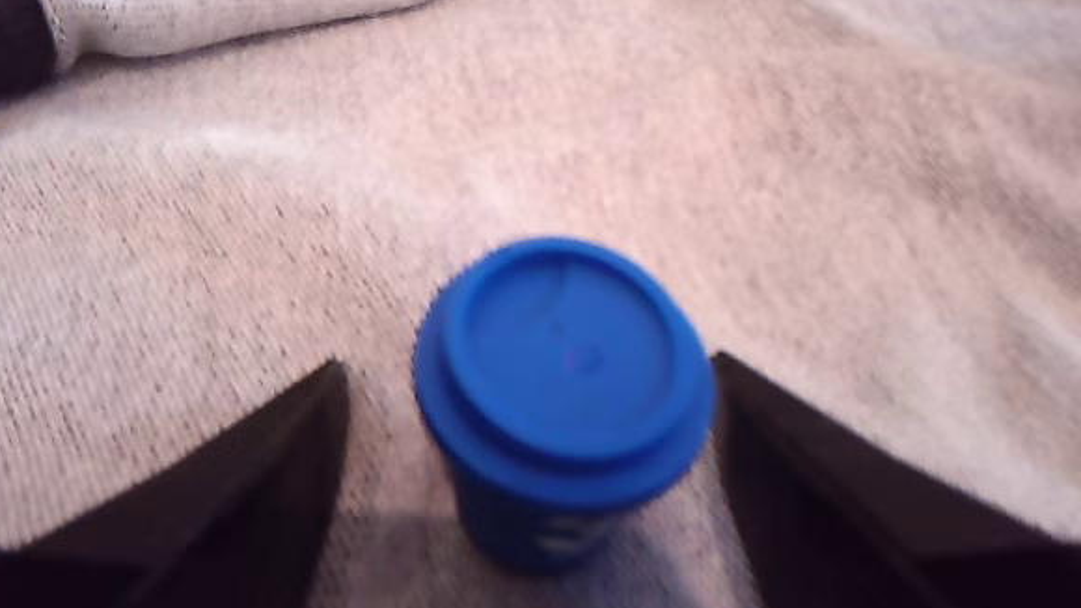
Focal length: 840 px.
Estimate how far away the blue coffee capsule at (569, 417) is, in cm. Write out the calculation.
Real size: about 3.2 cm
Endpoints: (453, 280), (644, 505)
Size in the image = sqrt((644 - 453)^2 + (505 - 280)^2) = 295 px
Distance = focal length * real size / size in the image = 840 * 3.2 / 295 = 9.1 cm
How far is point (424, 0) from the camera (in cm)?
21.8
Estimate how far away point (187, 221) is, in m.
0.16
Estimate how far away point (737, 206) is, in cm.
17.1
